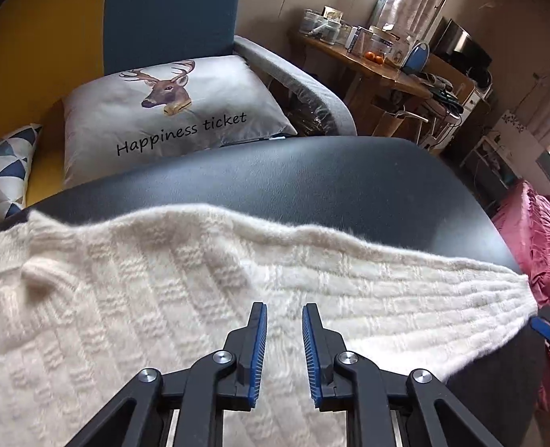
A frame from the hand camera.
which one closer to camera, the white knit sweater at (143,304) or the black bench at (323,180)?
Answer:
the white knit sweater
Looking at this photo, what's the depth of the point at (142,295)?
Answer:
5 inches
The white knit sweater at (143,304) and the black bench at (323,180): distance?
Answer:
8 inches
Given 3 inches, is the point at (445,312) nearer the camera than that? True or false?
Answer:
false
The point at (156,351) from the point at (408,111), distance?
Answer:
50 inches
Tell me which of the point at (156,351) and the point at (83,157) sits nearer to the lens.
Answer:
the point at (156,351)
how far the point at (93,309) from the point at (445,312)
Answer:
11 inches
